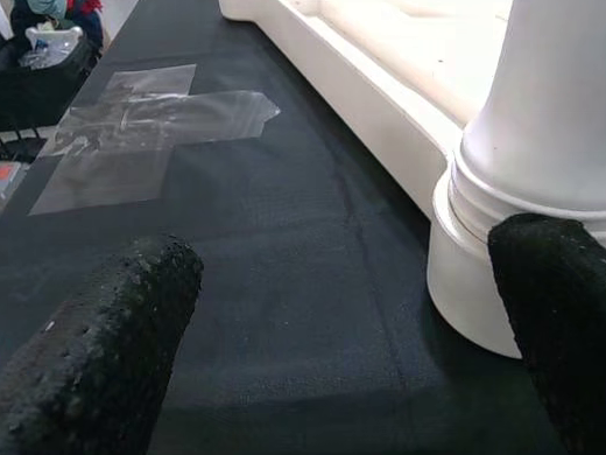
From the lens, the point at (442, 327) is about 19 centimetres away.
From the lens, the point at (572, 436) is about 8 centimetres away.
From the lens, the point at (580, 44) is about 9 centimetres away.
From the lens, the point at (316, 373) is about 19 centimetres away.
